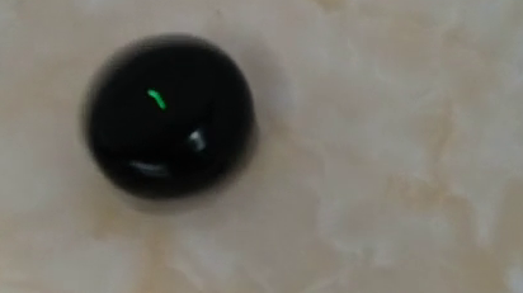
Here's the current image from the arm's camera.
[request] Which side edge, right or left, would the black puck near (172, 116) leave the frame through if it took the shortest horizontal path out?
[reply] Left.
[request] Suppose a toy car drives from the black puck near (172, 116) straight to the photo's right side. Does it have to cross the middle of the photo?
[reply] Yes.
